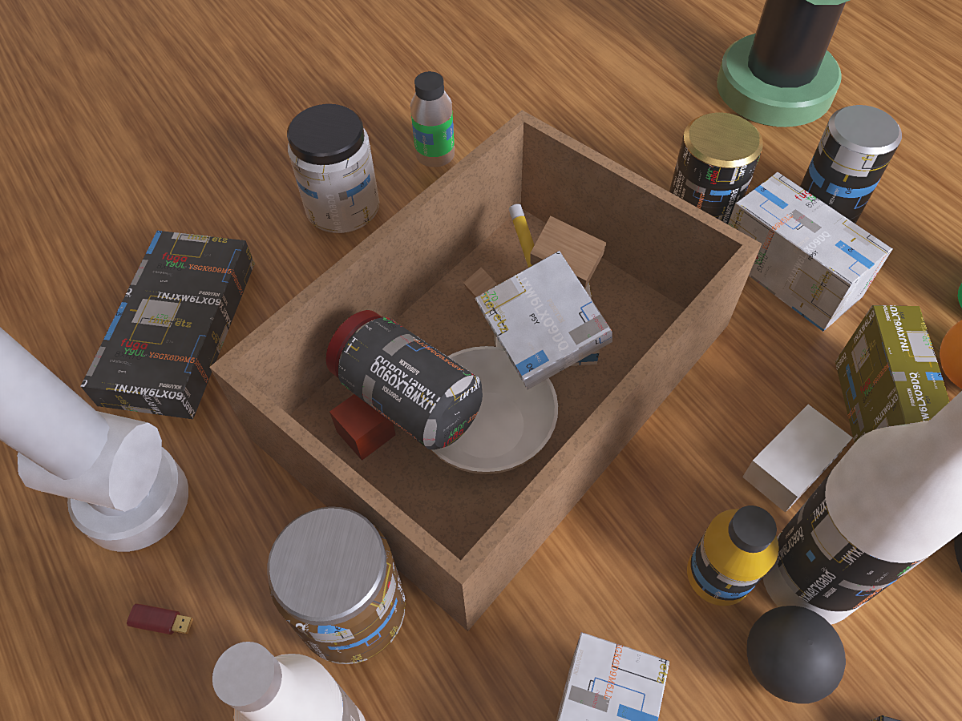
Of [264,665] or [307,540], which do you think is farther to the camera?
[307,540]

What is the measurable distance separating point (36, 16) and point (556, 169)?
2.511ft

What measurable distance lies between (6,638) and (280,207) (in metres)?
0.478

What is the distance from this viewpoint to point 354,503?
0.593 m

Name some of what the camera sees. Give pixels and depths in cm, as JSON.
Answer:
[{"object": "ball", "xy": [796, 654], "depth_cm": 55.5}, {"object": "can", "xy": [717, 163], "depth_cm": 74.8}]

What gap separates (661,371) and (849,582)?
20.4 centimetres

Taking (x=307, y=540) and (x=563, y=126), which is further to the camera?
(x=563, y=126)

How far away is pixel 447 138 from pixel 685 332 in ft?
1.247

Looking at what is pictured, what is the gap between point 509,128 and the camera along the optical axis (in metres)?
0.760

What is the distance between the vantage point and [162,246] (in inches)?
31.40

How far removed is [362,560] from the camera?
54.1cm

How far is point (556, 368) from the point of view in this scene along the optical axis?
26.27 inches

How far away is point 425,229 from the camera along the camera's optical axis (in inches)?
28.94

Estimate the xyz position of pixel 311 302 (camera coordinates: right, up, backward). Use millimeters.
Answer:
(-138, 47, -660)

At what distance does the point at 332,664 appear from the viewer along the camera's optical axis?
618 millimetres

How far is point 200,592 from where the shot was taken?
0.650 m

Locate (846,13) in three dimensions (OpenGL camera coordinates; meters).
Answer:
(0.469, 0.446, -1.039)

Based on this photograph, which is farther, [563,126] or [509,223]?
[563,126]
